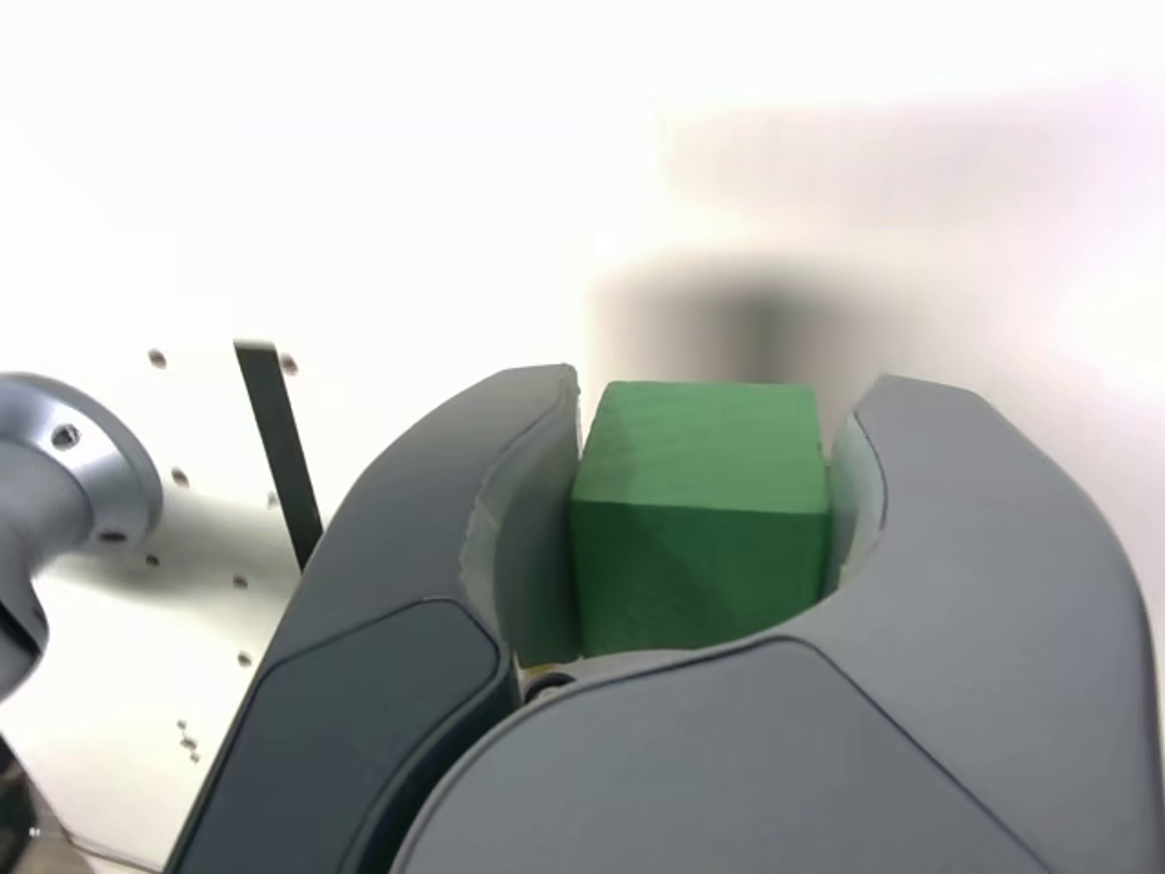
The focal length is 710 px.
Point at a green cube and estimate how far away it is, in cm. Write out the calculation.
Pixel: (701, 516)
Edges: (570, 518), (829, 518)
Size in pixels = 829 - 570 = 259 px
Real size ≈ 3.7 cm
Depth = focal length * real size / size in pixels = 710 * 3.7 / 259 = 10.1 cm
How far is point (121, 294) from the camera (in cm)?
30.4
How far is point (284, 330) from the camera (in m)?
0.30
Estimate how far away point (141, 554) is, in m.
0.39
